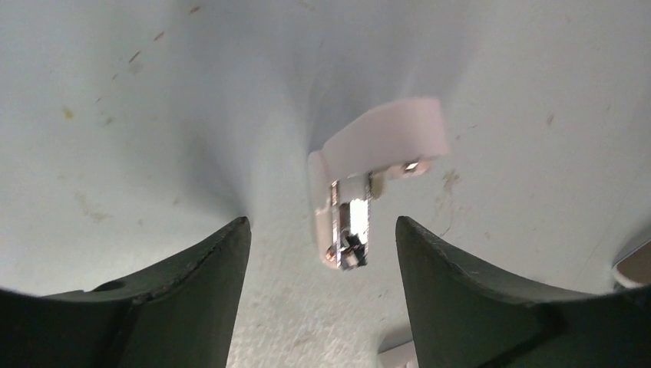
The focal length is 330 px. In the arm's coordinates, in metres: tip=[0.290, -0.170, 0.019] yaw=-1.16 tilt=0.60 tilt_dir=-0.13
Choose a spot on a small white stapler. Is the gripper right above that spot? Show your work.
Small white stapler: at (349, 222)
Spot straight below the gripper: (321, 223)
Gap right in the image ≈ 0.011 m
Gap up in the image ≈ 0.001 m
Image right, in the arm's axes = (cos(yaw), sin(yaw)) = (cos(-1.16), sin(-1.16)) = (0.399, -0.917)
Image up, in the arm's axes = (-sin(yaw), cos(yaw)) = (0.917, 0.399)
Move = gap right · image right + gap up · image up = 0.011 · (0.399, -0.917) + 0.001 · (0.917, 0.399) = (0.005, -0.010) m
Goal = tip + move = (0.290, -0.170) + (0.005, -0.010) = (0.295, -0.180) m
Length of the move = √(0.005² + (-0.010)²) = 0.011 m
Lined up (within 0.02 m)? 0.011 < 0.02, so yes
